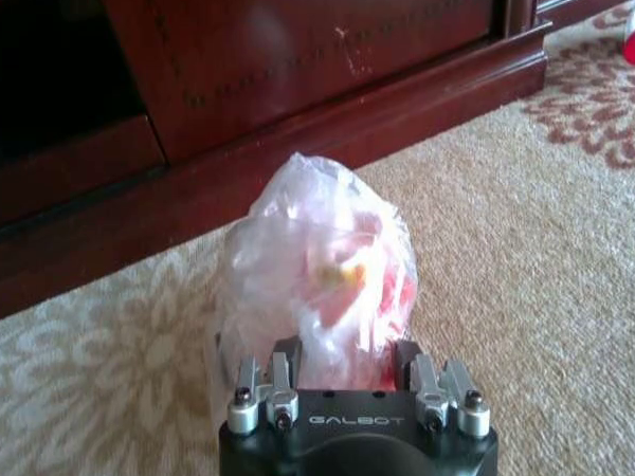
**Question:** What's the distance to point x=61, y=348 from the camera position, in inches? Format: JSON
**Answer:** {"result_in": 15.9}

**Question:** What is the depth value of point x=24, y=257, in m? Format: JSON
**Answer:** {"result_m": 0.442}

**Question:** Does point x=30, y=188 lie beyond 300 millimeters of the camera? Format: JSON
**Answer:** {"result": true}

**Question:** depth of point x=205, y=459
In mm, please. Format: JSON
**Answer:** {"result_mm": 278}

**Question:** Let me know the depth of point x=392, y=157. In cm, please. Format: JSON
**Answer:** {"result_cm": 48.5}

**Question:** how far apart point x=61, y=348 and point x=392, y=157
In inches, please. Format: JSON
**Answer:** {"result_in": 17.6}

